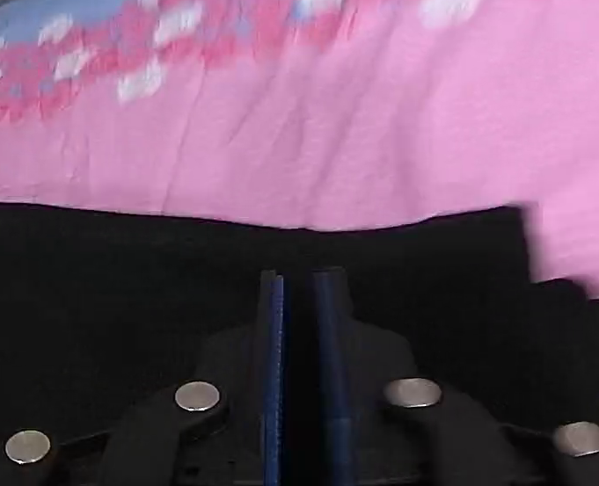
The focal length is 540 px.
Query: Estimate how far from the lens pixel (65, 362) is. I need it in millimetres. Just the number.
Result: 192
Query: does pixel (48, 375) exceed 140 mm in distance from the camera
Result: yes
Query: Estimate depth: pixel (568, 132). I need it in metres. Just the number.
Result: 0.219
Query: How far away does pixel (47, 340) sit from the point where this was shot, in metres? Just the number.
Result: 0.197
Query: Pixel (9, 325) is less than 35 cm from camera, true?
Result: yes
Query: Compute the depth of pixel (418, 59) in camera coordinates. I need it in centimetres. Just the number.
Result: 27.0
